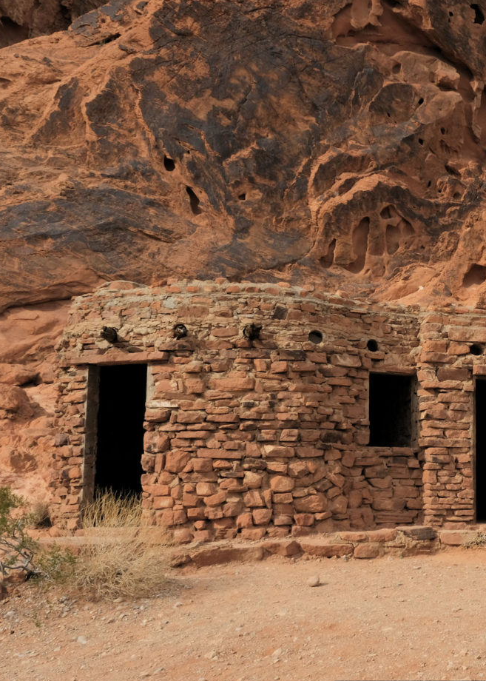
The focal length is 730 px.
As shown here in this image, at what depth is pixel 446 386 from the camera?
9858 mm

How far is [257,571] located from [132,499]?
2498 millimetres

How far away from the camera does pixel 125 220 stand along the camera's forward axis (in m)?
16.0

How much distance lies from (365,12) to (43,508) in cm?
1395

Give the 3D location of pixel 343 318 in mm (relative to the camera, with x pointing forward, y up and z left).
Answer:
(9816, 292, -1347)

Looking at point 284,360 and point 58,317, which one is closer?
point 284,360

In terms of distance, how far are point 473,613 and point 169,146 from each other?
12692 mm

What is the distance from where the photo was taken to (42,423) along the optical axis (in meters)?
14.2

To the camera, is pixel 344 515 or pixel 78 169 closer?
pixel 344 515

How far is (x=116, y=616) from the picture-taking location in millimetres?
6652

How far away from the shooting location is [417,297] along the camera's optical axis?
52.1ft

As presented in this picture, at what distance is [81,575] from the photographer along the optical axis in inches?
281

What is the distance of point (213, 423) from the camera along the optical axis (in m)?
9.03

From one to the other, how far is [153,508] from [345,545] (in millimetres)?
2330

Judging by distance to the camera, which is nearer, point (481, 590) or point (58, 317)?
point (481, 590)

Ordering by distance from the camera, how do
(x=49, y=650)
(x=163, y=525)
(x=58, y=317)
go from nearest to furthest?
(x=49, y=650) < (x=163, y=525) < (x=58, y=317)

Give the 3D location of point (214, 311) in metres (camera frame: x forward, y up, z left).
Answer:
(9.35, 0.37, 0.37)

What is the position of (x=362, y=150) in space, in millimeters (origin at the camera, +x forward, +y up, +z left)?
(16823, 4363, -2739)

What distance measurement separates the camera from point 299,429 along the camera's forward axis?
29.9 feet

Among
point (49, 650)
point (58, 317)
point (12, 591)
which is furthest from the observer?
point (58, 317)

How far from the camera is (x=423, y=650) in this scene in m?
5.34

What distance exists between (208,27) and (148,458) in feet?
39.2

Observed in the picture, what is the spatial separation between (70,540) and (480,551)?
4.89 meters
